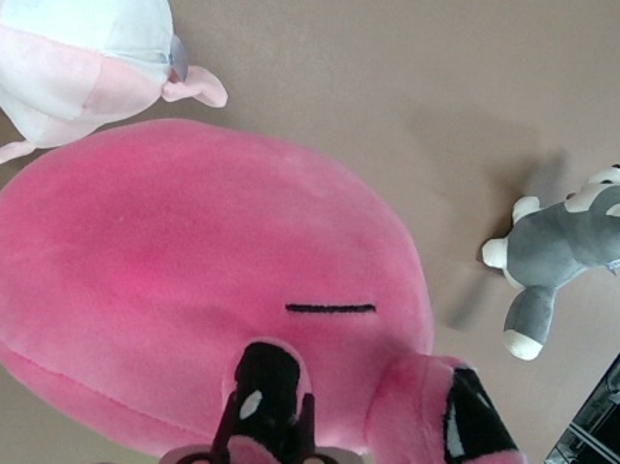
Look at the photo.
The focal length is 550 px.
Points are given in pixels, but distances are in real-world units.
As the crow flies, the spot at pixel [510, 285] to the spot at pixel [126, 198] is 71.1 centimetres.
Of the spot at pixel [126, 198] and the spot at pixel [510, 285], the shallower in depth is the spot at pixel [126, 198].
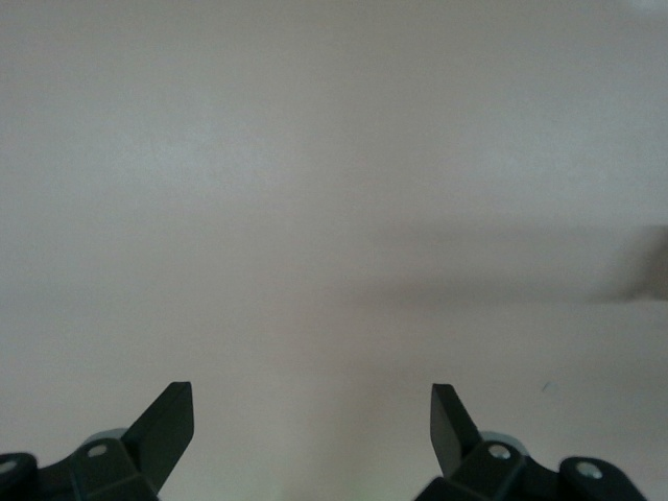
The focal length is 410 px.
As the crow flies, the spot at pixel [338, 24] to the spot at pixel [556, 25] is 30.7 centimetres.
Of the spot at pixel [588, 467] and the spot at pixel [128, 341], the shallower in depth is the spot at pixel [588, 467].
